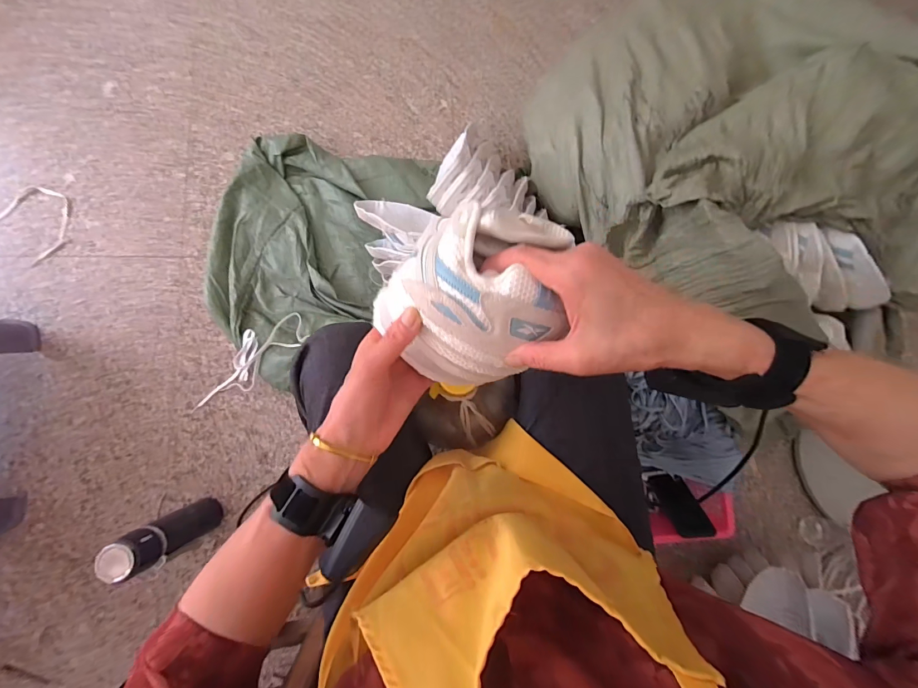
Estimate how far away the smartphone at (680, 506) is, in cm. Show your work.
Edge pixels: (650, 475), (710, 537)
Physical span across the view ~ 18.4 cm
Span in the image = sqrt((710 - 650)**2 + (537 - 475)**2) = 86 px
Focal length ~ 390 px
Depth = focal length * physical span / span in the image = 390 * 18.4 / 86 = 83.4 cm
